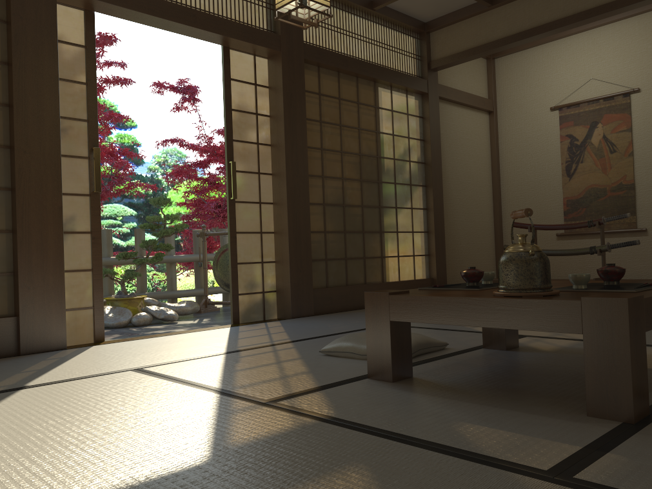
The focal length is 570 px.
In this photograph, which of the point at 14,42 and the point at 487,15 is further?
the point at 487,15

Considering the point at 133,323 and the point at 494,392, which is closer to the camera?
the point at 494,392

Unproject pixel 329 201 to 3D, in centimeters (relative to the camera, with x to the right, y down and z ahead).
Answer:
(4, -39, 521)

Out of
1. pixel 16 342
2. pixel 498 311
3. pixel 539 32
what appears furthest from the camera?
pixel 539 32

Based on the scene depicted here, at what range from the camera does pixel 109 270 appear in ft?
19.2

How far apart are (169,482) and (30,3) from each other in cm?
323

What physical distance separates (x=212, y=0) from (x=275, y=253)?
2.06 metres

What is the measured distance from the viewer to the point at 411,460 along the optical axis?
4.53 feet

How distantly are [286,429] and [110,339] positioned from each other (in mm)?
3479

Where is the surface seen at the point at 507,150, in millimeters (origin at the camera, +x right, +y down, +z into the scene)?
(2249, -1161, 7068)

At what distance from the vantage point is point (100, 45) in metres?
5.76

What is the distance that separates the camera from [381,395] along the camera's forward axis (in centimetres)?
202

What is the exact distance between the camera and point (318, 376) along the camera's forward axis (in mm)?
2392

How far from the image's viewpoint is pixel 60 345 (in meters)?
3.47

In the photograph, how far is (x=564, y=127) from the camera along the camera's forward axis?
21.4 feet

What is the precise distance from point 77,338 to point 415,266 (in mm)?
3473

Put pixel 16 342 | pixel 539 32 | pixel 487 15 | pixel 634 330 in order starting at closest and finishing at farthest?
pixel 634 330 → pixel 16 342 → pixel 539 32 → pixel 487 15

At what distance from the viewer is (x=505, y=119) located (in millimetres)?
7086

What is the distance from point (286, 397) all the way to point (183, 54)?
33.4ft

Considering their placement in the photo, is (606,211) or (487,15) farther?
(606,211)

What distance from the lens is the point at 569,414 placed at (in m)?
1.71

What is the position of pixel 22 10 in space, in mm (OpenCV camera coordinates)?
(-1802, -1387, 3395)

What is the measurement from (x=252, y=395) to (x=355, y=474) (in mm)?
862
